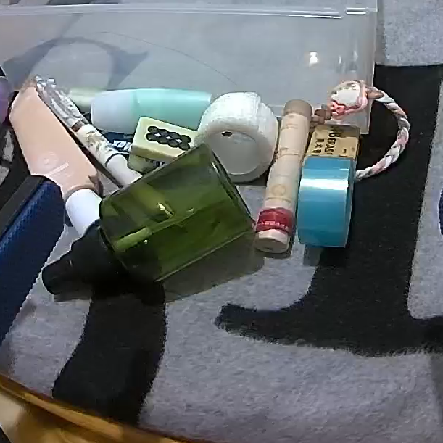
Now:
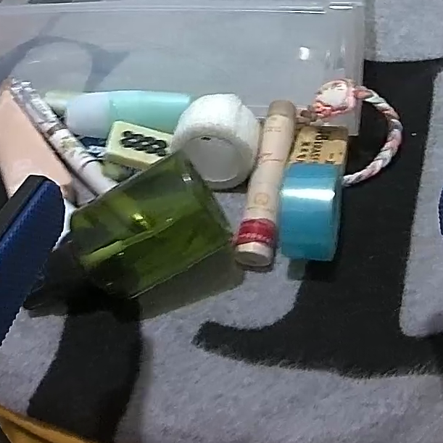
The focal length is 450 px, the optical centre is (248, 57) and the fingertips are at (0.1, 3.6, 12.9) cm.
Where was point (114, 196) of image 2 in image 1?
[138, 188]
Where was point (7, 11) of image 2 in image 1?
[27, 11]
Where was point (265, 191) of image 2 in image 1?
[282, 183]
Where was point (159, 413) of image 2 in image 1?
[182, 390]
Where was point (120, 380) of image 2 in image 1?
[145, 359]
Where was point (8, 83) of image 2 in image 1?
[31, 80]
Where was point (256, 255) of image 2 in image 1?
[274, 242]
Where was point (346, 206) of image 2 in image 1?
[358, 198]
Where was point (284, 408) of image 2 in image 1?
[300, 384]
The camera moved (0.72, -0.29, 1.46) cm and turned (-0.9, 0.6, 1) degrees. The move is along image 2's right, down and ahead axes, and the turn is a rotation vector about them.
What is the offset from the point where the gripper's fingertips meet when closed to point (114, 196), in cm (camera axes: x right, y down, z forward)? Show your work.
Match in image 1: (138, 188)
Lens distortion: too large to triangulate
Estimated depth: about 15.0 cm
Right of the camera: about -4.8 cm
Down from the camera: about 5.0 cm
From the fingertips = (right, down, depth) - fingertips = (-4.8, 5.0, 15.0) - (0.1, 3.6, 12.9) = (-4.9, 1.4, 2.1) cm
Between the fingers? no
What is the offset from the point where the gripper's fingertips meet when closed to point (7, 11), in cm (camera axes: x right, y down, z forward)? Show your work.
Match in image 1: (27, 11)
Lens distortion: too large to triangulate
Estimated depth: about 23.0 cm
Right of the camera: about -13.8 cm
Down from the camera: about -2.6 cm
From the fingertips = (right, down, depth) - fingertips = (-13.8, -2.6, 23.0) - (0.1, 3.6, 12.9) = (-13.9, -6.2, 10.1) cm
Between the fingers? no
